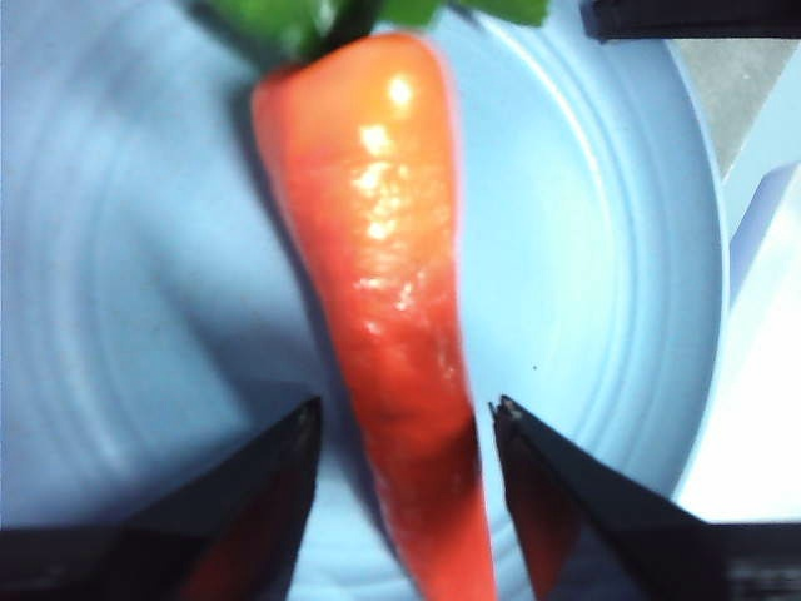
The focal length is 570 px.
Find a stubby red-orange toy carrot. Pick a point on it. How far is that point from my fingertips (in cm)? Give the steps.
Where the fingertips would meet: pixel (409, 416), depth ~ 13.3 cm
Stubby red-orange toy carrot: pixel (387, 313), depth ~ 12.4 cm
Ahead = object depth - fingertip depth = 12.4 - 13.3 = -0.9 cm
Right of the fingertips ~ -0.5 cm
Down from the fingertips ~ -2.4 cm
Total distance = sqrt(ahead**2 + right**2 + down**2) = sqrt((-0.9)**2 + (-0.5)**2 + (-2.4)**2) = 2.6 cm
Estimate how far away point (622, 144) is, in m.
0.191
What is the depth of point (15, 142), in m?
0.125
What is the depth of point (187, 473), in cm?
14.0
